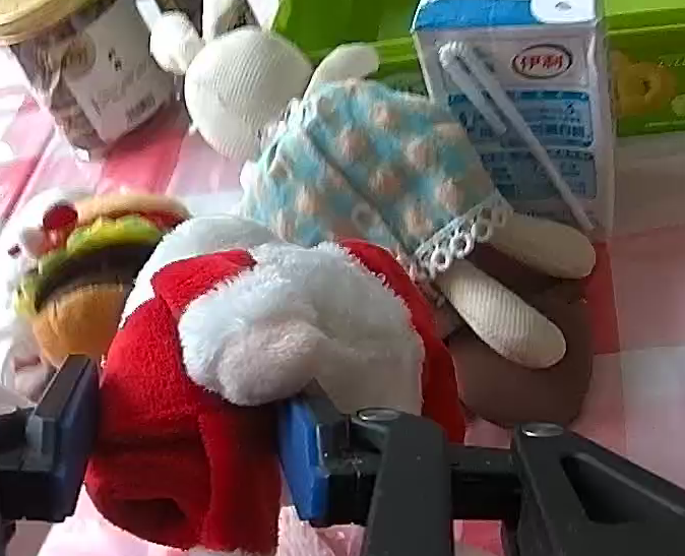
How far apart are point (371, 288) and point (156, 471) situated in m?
0.050

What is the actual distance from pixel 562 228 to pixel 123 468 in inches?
7.81

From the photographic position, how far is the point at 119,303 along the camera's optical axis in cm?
25.6

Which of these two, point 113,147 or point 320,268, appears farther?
point 113,147

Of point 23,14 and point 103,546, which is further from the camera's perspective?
point 23,14

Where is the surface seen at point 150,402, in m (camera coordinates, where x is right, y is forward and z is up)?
(-0.030, 0.116, -0.020)

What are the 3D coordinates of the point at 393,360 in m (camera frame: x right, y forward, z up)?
(0.009, 0.132, -0.014)

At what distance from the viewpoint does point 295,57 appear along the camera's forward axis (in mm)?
279

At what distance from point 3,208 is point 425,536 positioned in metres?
0.425

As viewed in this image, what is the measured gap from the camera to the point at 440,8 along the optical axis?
242mm

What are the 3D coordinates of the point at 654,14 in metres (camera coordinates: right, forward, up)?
(0.127, 0.268, 0.097)

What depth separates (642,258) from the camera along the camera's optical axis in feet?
0.921

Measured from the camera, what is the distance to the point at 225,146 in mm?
294

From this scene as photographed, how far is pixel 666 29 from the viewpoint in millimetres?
267

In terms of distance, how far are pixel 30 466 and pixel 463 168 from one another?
18.4cm

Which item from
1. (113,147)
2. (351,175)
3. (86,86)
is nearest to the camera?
(351,175)

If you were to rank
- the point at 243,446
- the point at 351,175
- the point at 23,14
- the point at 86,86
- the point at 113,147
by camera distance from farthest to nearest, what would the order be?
the point at 113,147, the point at 86,86, the point at 23,14, the point at 351,175, the point at 243,446

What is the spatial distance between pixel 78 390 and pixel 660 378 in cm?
20.7

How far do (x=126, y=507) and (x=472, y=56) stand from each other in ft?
0.589

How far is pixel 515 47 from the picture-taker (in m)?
0.234

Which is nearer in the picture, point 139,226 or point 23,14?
point 139,226

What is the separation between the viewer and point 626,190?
0.303m

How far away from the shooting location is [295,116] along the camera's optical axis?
0.849ft
